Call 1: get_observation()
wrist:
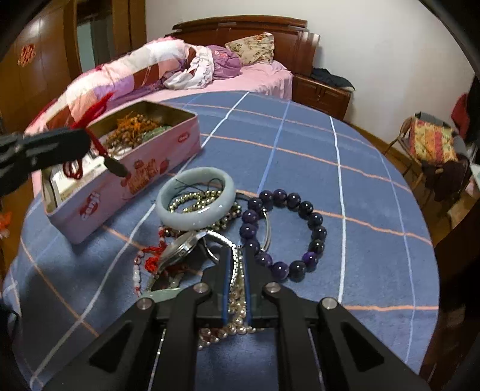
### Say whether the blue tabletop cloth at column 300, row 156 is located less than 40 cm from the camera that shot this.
yep

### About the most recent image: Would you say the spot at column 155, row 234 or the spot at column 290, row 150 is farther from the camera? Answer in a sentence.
When the spot at column 155, row 234 and the spot at column 290, row 150 are compared by camera distance, the farther is the spot at column 290, row 150.

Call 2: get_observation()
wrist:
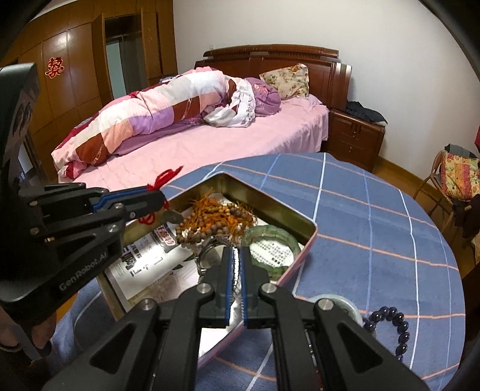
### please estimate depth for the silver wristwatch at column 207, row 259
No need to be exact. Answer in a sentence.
The depth of the silver wristwatch at column 207, row 259 is 14 cm.

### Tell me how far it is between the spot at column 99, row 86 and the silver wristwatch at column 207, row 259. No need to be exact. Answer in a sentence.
The spot at column 99, row 86 and the silver wristwatch at column 207, row 259 sit about 283 cm from each other.

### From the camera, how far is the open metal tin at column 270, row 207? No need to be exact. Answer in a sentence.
From the lens, the open metal tin at column 270, row 207 is about 21 cm away.

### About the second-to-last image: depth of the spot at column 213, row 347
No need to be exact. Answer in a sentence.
The distance between the lens and the spot at column 213, row 347 is 10 cm.

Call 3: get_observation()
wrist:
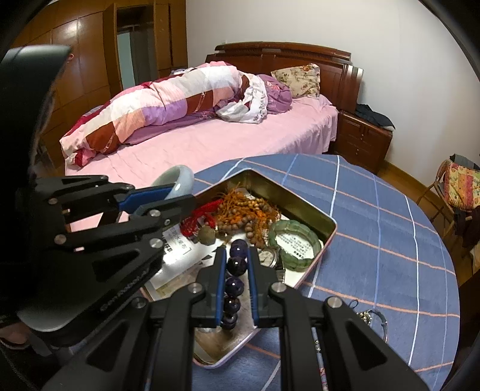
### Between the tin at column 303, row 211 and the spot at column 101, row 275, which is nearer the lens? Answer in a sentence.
Out of the spot at column 101, row 275 and the tin at column 303, row 211, closest to the camera is the spot at column 101, row 275.

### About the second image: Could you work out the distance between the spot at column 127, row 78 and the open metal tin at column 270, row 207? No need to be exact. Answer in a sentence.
distance from the spot at column 127, row 78 to the open metal tin at column 270, row 207 is roughly 363 cm

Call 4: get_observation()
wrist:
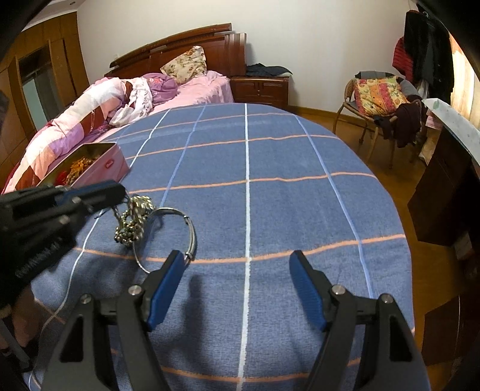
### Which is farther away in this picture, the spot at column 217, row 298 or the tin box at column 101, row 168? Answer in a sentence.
Of the spot at column 217, row 298 and the tin box at column 101, row 168, the more remote from the camera is the tin box at column 101, row 168.

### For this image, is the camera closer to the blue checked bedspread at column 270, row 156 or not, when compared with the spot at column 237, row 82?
yep

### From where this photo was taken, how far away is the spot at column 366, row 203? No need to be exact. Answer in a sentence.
The spot at column 366, row 203 lies at roughly 15 cm from the camera.

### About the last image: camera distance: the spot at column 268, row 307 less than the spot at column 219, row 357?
nope

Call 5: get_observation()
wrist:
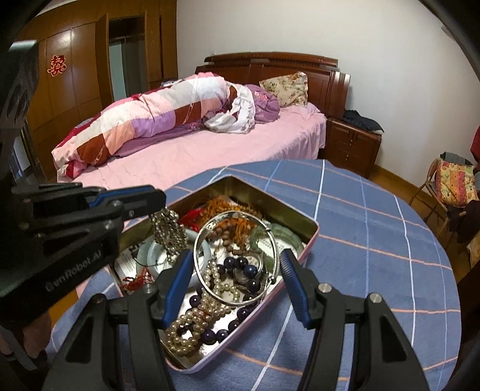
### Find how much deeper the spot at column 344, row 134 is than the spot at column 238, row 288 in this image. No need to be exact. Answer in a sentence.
Taking the spot at column 238, row 288 as the reference, the spot at column 344, row 134 is farther away by 115 cm.

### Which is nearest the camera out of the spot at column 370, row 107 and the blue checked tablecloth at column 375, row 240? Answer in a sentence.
Of the spot at column 370, row 107 and the blue checked tablecloth at column 375, row 240, the lower depth value goes to the blue checked tablecloth at column 375, row 240.

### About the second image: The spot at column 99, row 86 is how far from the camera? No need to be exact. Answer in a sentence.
The camera depth at the spot at column 99, row 86 is 158 cm.

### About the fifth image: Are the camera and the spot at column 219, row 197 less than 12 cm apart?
nope

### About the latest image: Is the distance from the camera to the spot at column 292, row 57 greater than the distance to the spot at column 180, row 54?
nope

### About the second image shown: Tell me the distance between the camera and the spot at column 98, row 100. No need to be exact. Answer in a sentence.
Along the camera's viewing axis, the spot at column 98, row 100 is 170 cm out.

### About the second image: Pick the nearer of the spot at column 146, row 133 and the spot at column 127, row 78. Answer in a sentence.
Of the spot at column 146, row 133 and the spot at column 127, row 78, nearest the camera position is the spot at column 146, row 133.

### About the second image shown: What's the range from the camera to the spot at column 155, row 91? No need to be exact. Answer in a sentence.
The depth of the spot at column 155, row 91 is 76 cm.

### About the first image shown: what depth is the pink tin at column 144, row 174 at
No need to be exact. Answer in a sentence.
The z-distance from the camera to the pink tin at column 144, row 174 is 17 cm.

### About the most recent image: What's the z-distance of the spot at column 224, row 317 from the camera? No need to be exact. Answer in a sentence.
The photo places the spot at column 224, row 317 at a depth of 15 cm.

